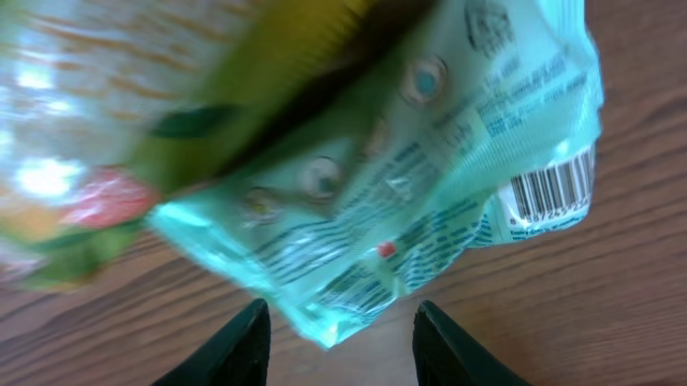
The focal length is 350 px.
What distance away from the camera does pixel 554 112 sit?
0.09 meters

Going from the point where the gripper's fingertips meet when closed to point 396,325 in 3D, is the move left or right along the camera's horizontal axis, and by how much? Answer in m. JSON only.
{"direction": "right", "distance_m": 0.028}

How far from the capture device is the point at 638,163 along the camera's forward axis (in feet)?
0.43

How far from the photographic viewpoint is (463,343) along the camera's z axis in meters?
0.07

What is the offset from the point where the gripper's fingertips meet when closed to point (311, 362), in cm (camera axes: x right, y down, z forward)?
(-1.5, 5.7, 9.0)

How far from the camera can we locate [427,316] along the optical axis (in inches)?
3.20

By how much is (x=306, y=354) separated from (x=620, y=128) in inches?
6.66

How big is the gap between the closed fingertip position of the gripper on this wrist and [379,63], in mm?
74

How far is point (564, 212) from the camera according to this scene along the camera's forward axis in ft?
0.32

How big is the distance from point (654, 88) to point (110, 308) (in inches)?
9.14

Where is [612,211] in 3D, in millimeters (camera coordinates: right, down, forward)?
(111, 8, 141)

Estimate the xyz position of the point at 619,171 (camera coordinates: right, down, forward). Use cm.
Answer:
(10.7, -0.8, 13.1)

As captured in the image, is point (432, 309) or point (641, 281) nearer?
point (432, 309)

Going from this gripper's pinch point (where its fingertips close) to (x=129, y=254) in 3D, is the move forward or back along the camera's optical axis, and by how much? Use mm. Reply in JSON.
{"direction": "forward", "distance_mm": 48}

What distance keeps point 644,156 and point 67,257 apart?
0.23 metres

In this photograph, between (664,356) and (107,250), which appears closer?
(107,250)

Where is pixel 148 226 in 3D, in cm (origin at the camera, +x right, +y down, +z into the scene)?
(-7.5, 1.4, 13.6)

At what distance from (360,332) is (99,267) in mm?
121

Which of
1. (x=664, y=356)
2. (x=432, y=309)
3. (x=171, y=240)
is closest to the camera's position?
(x=432, y=309)

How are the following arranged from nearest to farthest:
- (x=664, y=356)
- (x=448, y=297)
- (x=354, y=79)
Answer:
(x=354, y=79) < (x=448, y=297) < (x=664, y=356)

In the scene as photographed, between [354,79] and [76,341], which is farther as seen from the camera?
[76,341]

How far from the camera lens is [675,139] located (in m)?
0.12

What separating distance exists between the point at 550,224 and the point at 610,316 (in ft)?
0.40

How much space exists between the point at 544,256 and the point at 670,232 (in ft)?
0.17

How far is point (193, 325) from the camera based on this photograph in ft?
0.54

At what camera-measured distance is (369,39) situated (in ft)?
0.34

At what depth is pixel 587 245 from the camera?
0.15m
